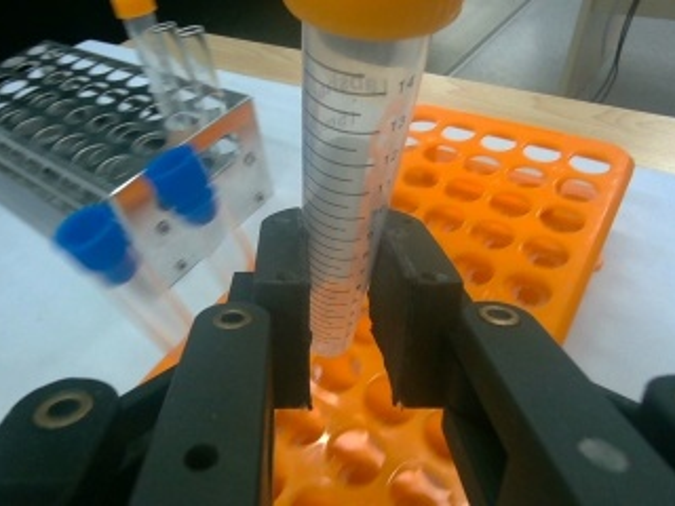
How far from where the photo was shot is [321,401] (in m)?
0.159

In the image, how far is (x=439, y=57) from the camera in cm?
188.6

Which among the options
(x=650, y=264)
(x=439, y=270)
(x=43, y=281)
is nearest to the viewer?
(x=439, y=270)

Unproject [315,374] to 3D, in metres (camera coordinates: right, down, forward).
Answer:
(-0.008, 0.044, 0.168)

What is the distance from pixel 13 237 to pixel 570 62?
1538 mm

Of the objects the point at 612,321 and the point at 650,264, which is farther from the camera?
the point at 650,264

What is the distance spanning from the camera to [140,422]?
0.062 m

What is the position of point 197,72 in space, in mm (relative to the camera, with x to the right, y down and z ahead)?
(-80, -103, 255)

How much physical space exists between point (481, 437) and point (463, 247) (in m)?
0.134

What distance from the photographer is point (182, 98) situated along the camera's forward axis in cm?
26.7

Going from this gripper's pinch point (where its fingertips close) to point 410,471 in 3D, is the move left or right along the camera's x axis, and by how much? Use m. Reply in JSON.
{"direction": "right", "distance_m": 0.021}

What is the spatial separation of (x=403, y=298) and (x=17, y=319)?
27.2 centimetres

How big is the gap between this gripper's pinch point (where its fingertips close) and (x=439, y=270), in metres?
0.039

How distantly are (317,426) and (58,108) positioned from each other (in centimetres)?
26.3

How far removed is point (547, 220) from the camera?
0.210 m

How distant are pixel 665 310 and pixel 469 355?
0.207m

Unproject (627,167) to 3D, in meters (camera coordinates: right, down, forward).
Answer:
(0.137, -0.041, 0.227)

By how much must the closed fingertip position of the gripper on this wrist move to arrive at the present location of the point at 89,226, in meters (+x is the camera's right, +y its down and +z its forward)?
(-0.065, -0.013, 0.002)

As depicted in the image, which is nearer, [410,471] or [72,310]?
[410,471]

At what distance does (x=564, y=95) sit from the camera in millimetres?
1483

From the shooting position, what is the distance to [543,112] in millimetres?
386

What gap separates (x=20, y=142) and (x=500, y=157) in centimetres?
27.2

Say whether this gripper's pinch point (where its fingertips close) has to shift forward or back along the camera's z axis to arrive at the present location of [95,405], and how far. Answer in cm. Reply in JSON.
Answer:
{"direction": "back", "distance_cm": 5.6}

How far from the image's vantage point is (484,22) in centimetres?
209.5

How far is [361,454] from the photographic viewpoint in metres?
0.146

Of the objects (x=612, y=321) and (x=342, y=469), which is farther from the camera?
(x=612, y=321)

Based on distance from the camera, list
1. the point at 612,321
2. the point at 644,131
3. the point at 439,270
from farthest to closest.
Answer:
the point at 644,131 → the point at 612,321 → the point at 439,270
